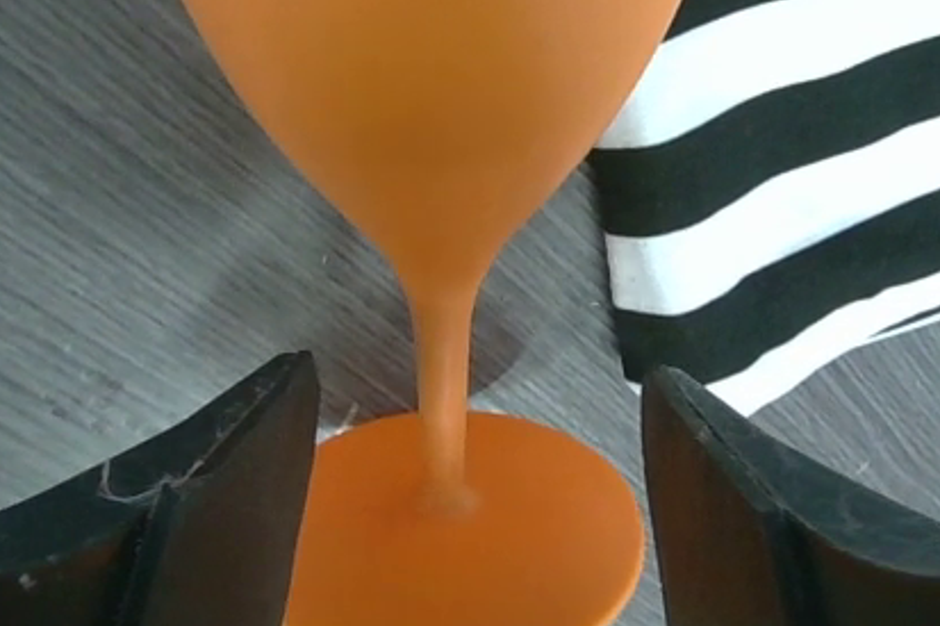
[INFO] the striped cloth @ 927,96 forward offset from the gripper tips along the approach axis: 0.08 m.
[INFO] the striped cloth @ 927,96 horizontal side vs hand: Right.
